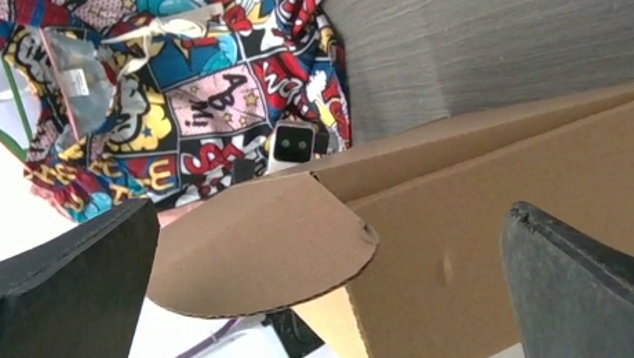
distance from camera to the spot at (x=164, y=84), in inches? about 31.2 in
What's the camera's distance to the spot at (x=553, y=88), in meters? about 0.338 m
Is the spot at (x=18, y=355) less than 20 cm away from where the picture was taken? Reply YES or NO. YES
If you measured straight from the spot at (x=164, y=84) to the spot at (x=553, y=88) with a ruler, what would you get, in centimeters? about 57.1 cm
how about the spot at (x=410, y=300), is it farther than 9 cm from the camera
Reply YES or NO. YES
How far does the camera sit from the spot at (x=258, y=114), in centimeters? about 79.0 cm
